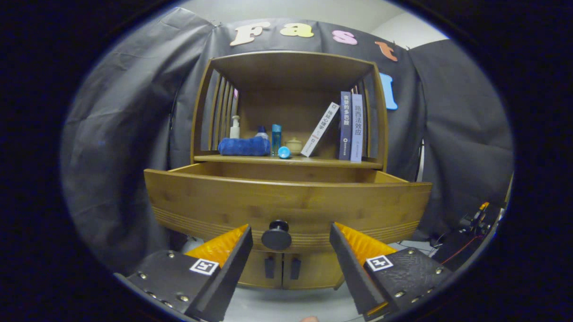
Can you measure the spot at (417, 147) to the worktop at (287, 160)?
106.3 centimetres
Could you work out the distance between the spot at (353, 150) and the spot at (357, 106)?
17.5 centimetres
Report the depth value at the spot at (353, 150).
46.5 centimetres
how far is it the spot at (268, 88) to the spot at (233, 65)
27.6 centimetres
